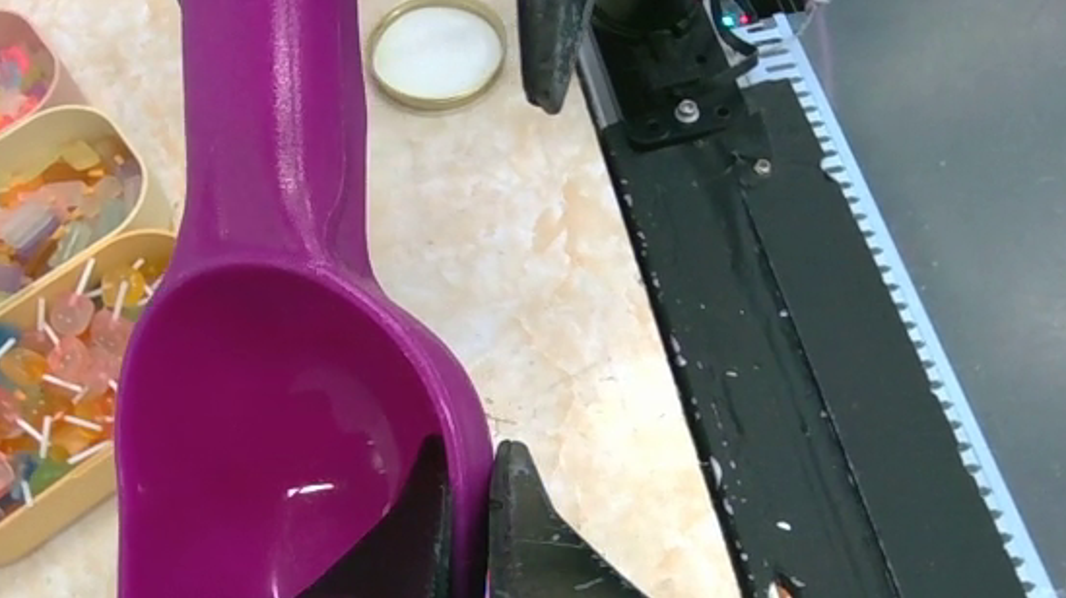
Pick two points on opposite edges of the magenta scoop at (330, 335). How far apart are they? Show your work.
True size ≈ 4.5 cm
Endpoints: (140, 323), (440, 342)
Apparent size = sqrt((440 - 140)^2 + (342 - 323)^2) = 301 px
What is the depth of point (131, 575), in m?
0.133
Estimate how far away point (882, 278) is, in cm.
43.3
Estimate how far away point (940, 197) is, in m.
0.452
